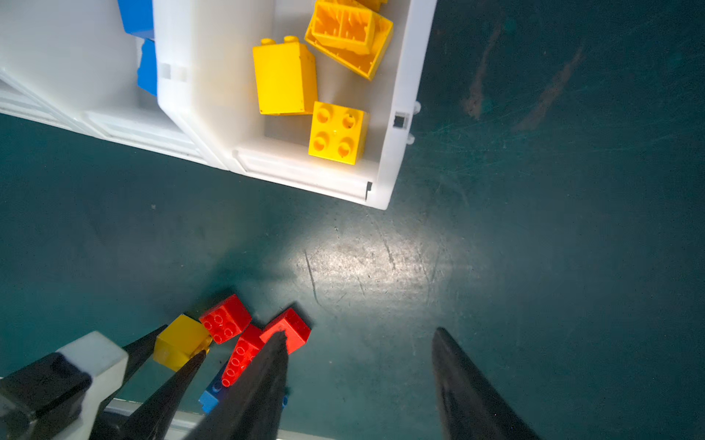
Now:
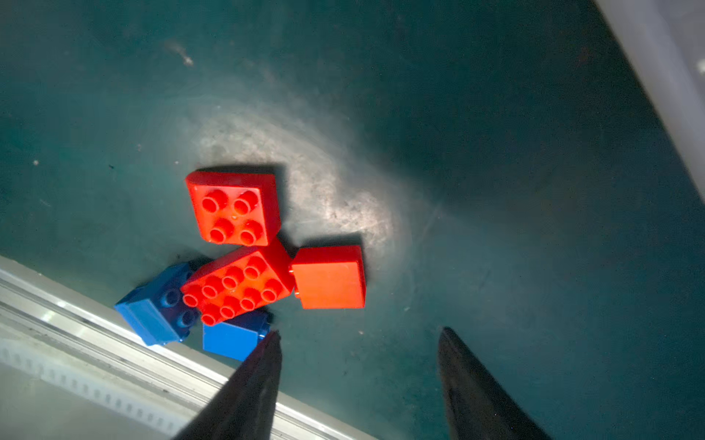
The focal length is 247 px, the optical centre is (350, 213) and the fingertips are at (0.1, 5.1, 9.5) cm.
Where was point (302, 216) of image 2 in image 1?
[259, 307]
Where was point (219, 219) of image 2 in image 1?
[215, 330]
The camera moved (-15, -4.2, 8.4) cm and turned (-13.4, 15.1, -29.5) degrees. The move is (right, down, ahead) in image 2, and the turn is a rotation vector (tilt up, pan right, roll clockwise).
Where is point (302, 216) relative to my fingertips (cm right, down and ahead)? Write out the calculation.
In image 1: (259, 307)
Lens distortion: small
With the camera's turn undone = (259, 307) rotated by (13.4, -15.1, 29.5) degrees = (157, 177)
Parallax in x = 157 - 302 = -145 px
Pixels from centre = 157 - 350 = -193 px
Depth = (focal length · move right - pixels from centre · move ahead) / parallax = (247 · (-15) - (-193) · 8.4) / (-145) = (-3705 - (-1621.2)) / (-145) = -2083.8 / (-145) = 14.4 cm
Right of the camera = (x - centre x) · depth / focal length = (302 - 350) · 14.4 / 247 = -2.8 cm
Down from the camera = (y - centre y) · depth / focal length = (216 - 213) · 14.4 / 247 = 0.2 cm
From the fingertips = (right, down, depth) - fingertips = (-2.8, 0.2, 14.4) - (0.1, 5.1, 9.5) = (-2.9, -4.9, 4.9) cm
Between the fingers? no
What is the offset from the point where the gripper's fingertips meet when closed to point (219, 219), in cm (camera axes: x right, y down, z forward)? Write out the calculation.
In image 1: (215, 330)
Lens distortion: small
With the camera's turn undone = (215, 330) rotated by (13.4, -15.1, 29.5) degrees = (90, 175)
Parallax in x = 90 - 219 = -129 px
Pixels from centre = 90 - 350 = -260 px
Depth = (focal length · move right - pixels from centre · move ahead) / parallax = (247 · (-15) - (-260) · 8.4) / (-129) = (-3705 - (-2184)) / (-129) = -1521 / (-129) = 11.8 cm
Right of the camera = (x - centre x) · depth / focal length = (219 - 350) · 11.8 / 247 = -6.3 cm
Down from the camera = (y - centre y) · depth / focal length = (219 - 213) · 11.8 / 247 = 0.3 cm
From the fingertips = (right, down, depth) - fingertips = (-6.3, 0.3, 11.8) - (0.1, 5.1, 9.5) = (-6.4, -4.8, 2.3) cm
Between the fingers? no
